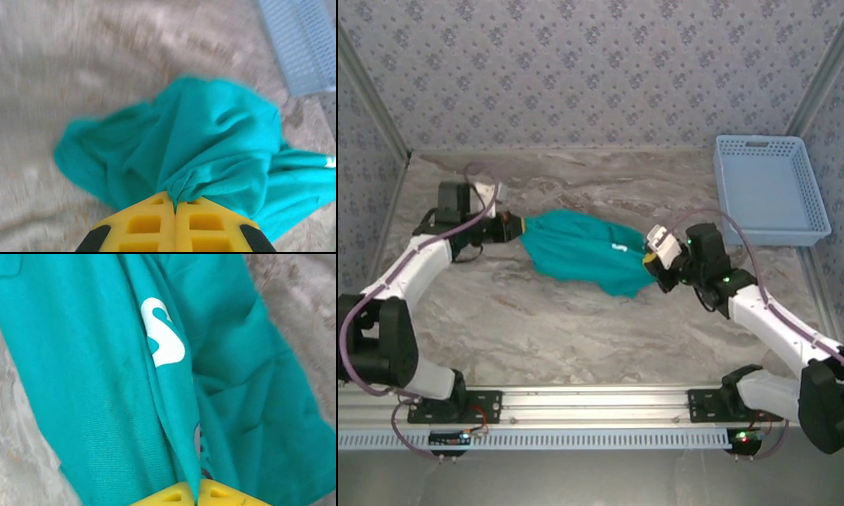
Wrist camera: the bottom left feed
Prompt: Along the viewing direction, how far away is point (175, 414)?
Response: Around 3.7 in.

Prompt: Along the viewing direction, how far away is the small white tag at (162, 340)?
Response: Around 4.3 in.

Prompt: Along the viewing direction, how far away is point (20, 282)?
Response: Around 6.5 in.

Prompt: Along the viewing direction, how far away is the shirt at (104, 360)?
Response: Around 4.5 in.

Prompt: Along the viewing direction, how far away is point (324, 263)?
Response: Around 13.8 in.

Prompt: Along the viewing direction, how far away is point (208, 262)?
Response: Around 7.3 in.

